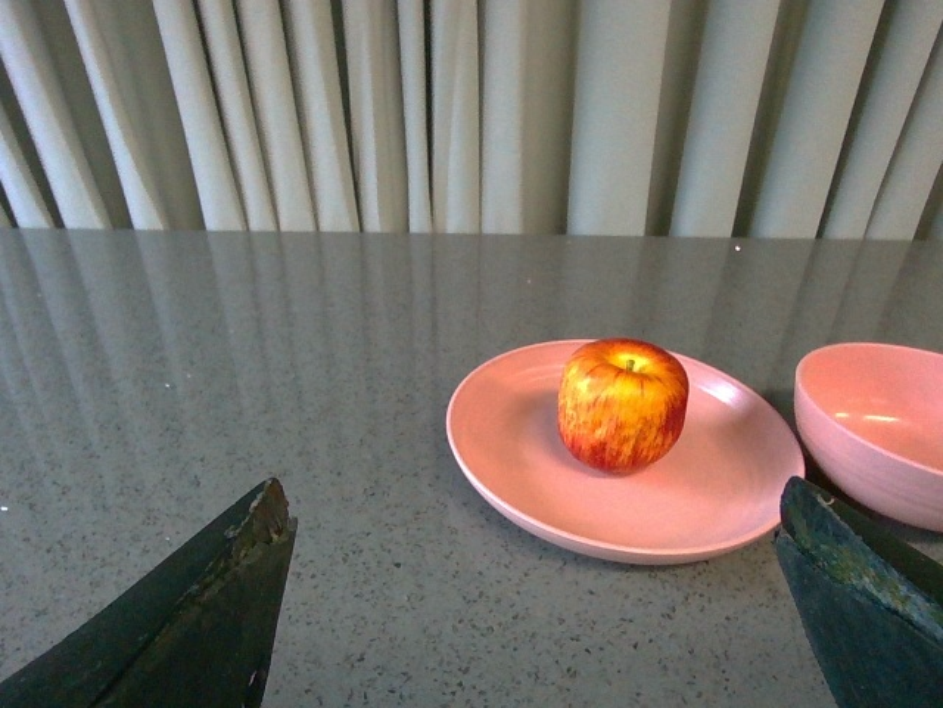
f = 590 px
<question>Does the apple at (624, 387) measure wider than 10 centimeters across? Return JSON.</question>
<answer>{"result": false}</answer>
